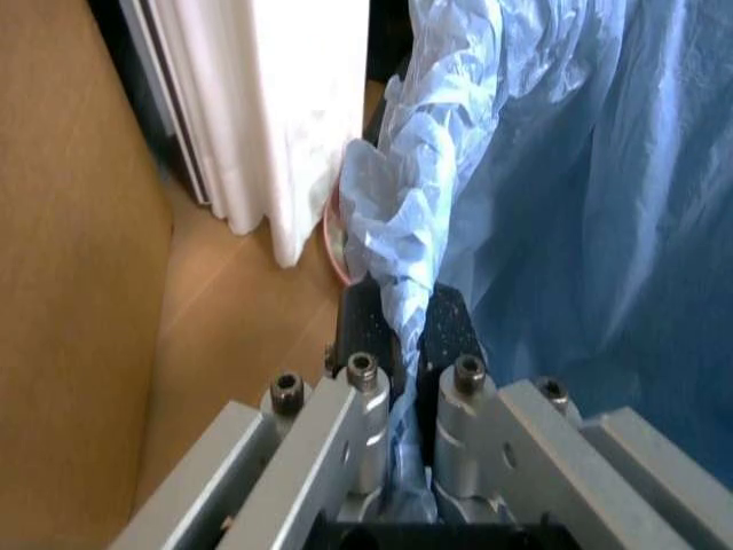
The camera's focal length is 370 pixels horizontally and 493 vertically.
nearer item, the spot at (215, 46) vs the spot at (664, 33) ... the spot at (664, 33)
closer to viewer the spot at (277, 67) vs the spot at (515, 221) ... the spot at (515, 221)
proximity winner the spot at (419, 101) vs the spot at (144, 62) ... the spot at (419, 101)
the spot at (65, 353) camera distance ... 0.303 metres
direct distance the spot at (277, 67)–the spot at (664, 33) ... 0.304 metres
